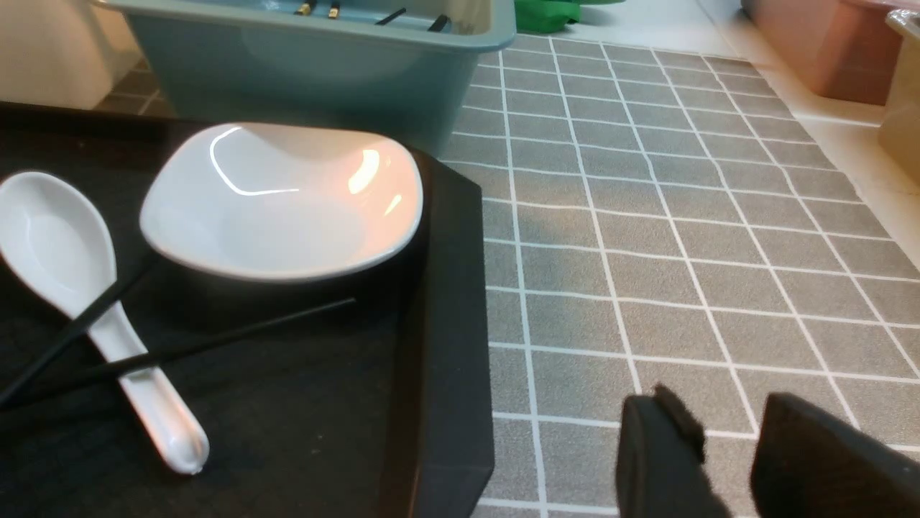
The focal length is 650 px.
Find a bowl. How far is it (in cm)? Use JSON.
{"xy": [282, 203], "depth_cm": 36.0}
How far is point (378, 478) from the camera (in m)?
0.25
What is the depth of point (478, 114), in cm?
49.3
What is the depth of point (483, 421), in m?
0.24
